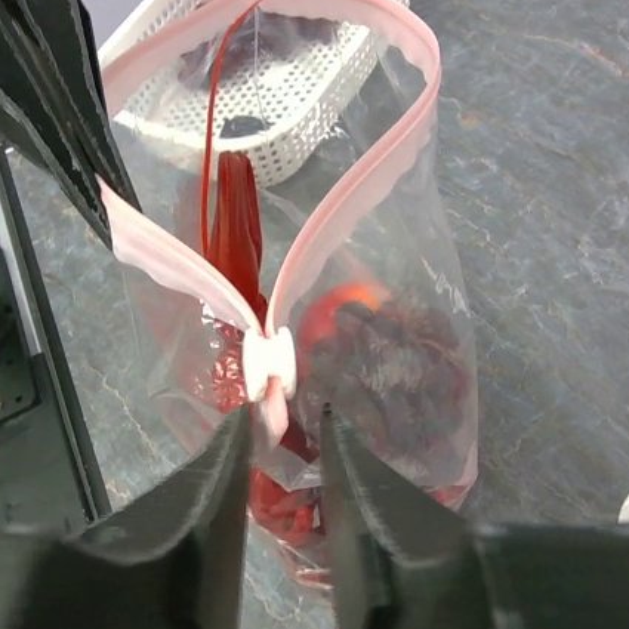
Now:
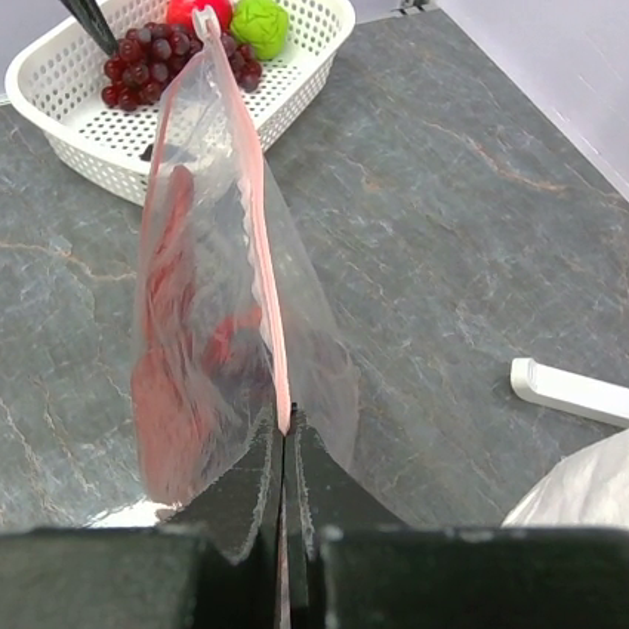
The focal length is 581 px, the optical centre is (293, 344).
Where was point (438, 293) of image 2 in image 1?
[556, 230]
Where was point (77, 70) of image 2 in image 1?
[155, 58]
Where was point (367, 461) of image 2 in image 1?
[485, 424]
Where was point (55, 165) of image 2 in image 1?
[146, 159]
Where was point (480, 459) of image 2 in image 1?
[618, 414]
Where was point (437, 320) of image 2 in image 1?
[556, 261]
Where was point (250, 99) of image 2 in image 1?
[329, 51]
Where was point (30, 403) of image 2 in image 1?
[142, 392]
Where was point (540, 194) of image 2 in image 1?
out of view
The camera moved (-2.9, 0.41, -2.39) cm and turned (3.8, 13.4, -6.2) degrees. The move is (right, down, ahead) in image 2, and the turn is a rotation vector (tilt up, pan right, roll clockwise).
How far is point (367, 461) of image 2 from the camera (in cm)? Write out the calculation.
Same point in image 1: (485, 424)
Lens distortion: small
Corrected for the turn = (485, 424) rotated by (-3.8, -13.4, 6.2) degrees = (333, 472)
Parallax in x = 333 - 367 = -34 px
Pixels from centre = 333 - 293 = 40 px
Depth = (focal length × move right - pixels from centre × move ahead) / parallax = (581 × (-2.9) - 40 × (-2.39)) / (-34) = (-1684.9 - (-95.6)) / (-34) = -1589.3 / (-34) = 46.7 cm
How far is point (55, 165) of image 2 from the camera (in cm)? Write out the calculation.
Same point in image 1: (146, 159)
Lens distortion: small
Corrected for the turn = (146, 159) rotated by (-3.8, -13.4, 6.2) degrees = (16, 163)
Parallax in x = 16 - 55 = -39 px
Pixels from centre = 16 - 293 = -277 px
Depth = (focal length × move right - pixels from centre × move ahead) / parallax = (581 × (-2.9) - (-277) × (-2.39)) / (-39) = (-1684.9 - 662.03) / (-39) = -2346.93 / (-39) = 60.2 cm
